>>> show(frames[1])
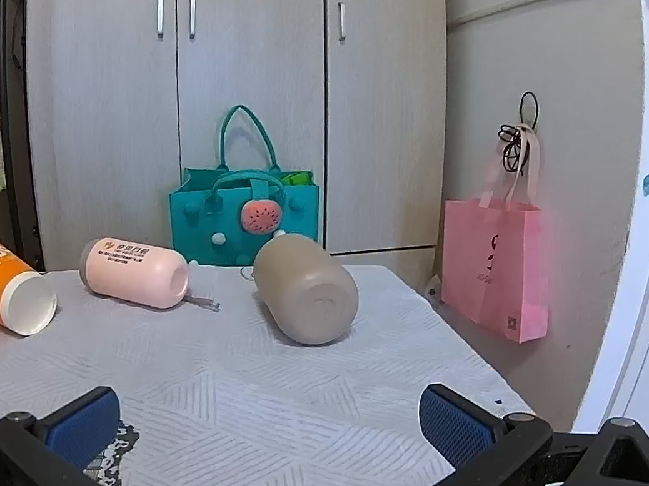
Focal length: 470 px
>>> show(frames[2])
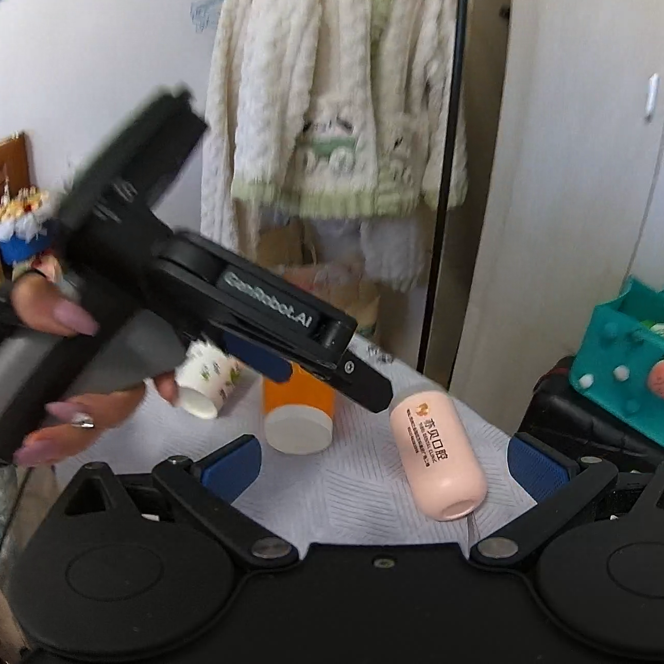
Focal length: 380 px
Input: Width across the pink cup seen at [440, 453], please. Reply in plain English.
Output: About 0.058 m across.
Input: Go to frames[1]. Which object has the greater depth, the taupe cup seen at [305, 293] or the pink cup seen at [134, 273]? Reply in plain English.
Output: The pink cup is deeper.
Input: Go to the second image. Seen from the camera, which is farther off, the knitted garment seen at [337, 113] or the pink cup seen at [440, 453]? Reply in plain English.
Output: Farther: the knitted garment
